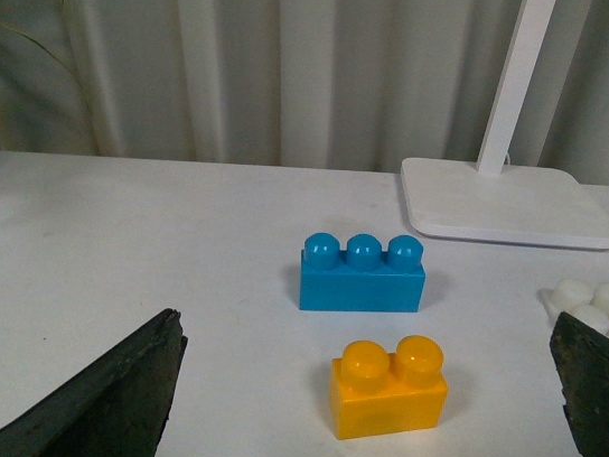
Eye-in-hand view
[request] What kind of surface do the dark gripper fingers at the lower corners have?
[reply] They have a ridged surface with many fine parallel lines.
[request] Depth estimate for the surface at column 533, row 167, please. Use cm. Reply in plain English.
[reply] The camera sees the surface at column 533, row 167 at a depth of 56.5 centimeters.
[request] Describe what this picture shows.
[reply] A blue block with three rounded studs and an orange block with two sit on a white table between two black gripper fingers, with a white stand and a pale curtain behind.
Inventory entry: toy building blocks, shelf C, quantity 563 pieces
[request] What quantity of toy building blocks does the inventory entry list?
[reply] The entry lists 563 pieces.
